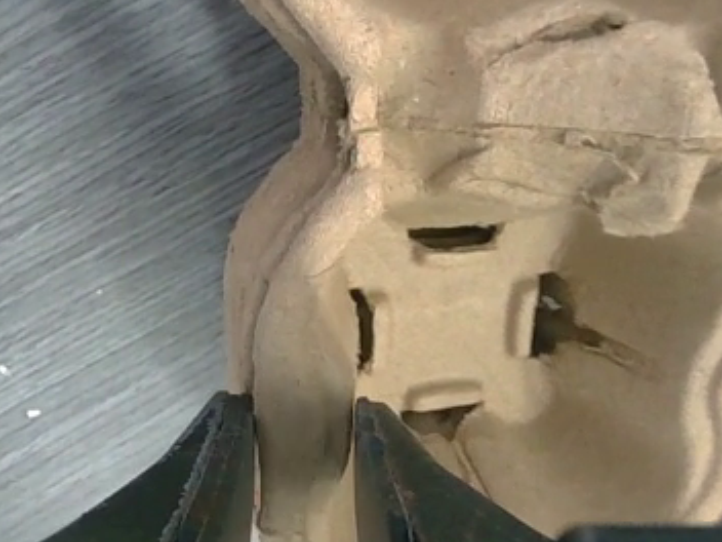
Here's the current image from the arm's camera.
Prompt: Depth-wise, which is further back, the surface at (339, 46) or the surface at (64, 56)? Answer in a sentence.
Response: As for the surface at (339, 46) and the surface at (64, 56), the farther away is the surface at (64, 56).

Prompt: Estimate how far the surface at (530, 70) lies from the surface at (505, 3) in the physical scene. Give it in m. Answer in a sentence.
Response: Measured in 3D, the distance from the surface at (505, 3) to the surface at (530, 70) is 0.015 meters.

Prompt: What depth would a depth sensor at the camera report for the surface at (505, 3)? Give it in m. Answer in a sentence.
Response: In this image, the depth of the surface at (505, 3) is roughly 0.132 meters.

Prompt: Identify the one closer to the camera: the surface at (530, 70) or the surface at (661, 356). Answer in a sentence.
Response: The nearer to the camera, of the surface at (530, 70) and the surface at (661, 356), is the surface at (530, 70).

